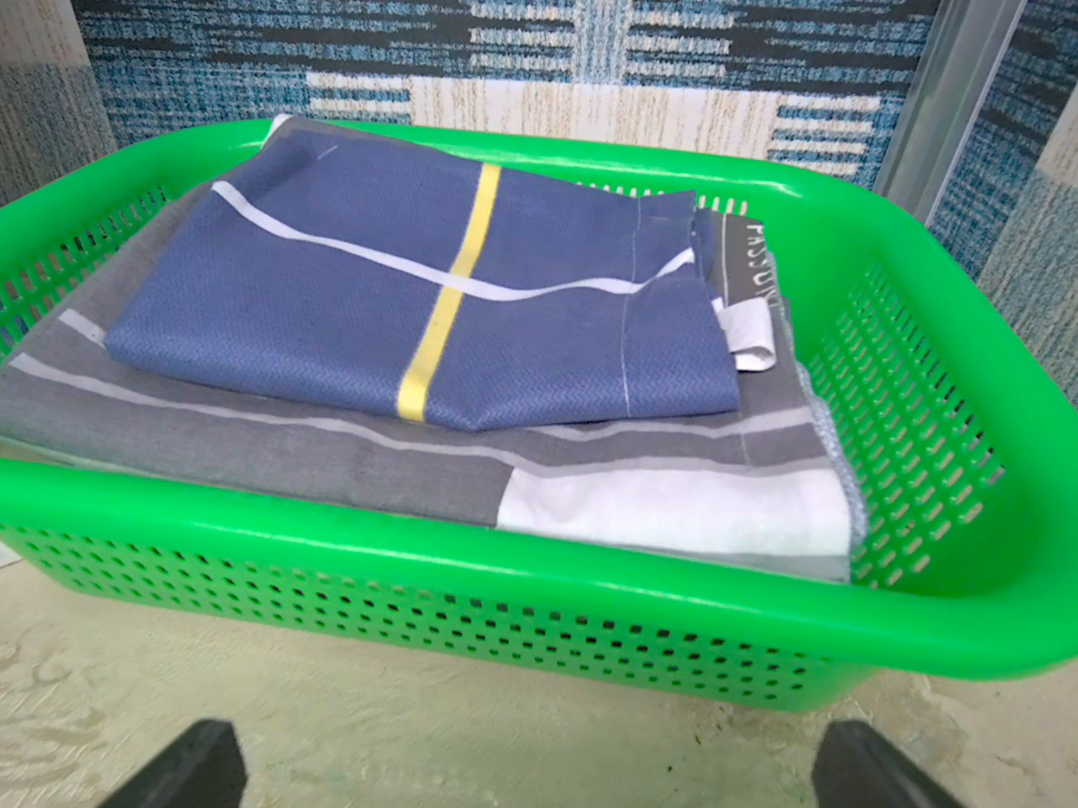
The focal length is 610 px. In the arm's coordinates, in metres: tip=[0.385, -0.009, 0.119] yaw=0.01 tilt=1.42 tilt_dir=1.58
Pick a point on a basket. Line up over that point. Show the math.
Basket: at (327, 542)
Spot straight below the gripper: below the picture
Error right in the picture ~ -0.046 m
Error up in the picture ~ 0.047 m
Picture right, in the arm's axes = (cos(yaw), sin(yaw)) = (cos(0.01), sin(0.01)) = (1.000, 0.010)
Picture up, in the arm's axes = (-sin(yaw), cos(yaw)) = (-0.010, 1.000)
Move = error right * picture right + error up * picture up = -0.046 * (1.000, 0.010) + 0.047 * (-0.010, 1.000) = (-0.046, 0.047) m
New position = tip + move = (0.385, -0.009) + (-0.046, 0.047) = (0.339, 0.038) m
Length of the move = sqrt((-0.046)**2 + 0.047**2) = 0.066 m
Lined up already (within 0.02 m)? 0.066 >= 0.02, so no
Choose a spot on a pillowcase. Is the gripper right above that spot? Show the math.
Pillowcase: at (404, 287)
Spot straight below the gripper: below the picture
Error right in the picture ~ -0.051 m
Error up in the picture ~ 0.178 m
Picture right, in the arm's axes = (cos(yaw), sin(yaw)) = (cos(0.01), sin(0.01)) = (1.000, 0.010)
Picture up, in the arm's axes = (-sin(yaw), cos(yaw)) = (-0.010, 1.000)
Move = error right * picture right + error up * picture up = -0.051 * (1.000, 0.010) + 0.178 * (-0.010, 1.000) = (-0.053, 0.177) m
New position = tip + move = (0.385, -0.009) + (-0.053, 0.177) = (0.332, 0.168) m
Length of the move = sqrt((-0.053)**2 + 0.177**2) = 0.185 m
Lined up (within 0.02 m)? 0.185 >= 0.02, so no
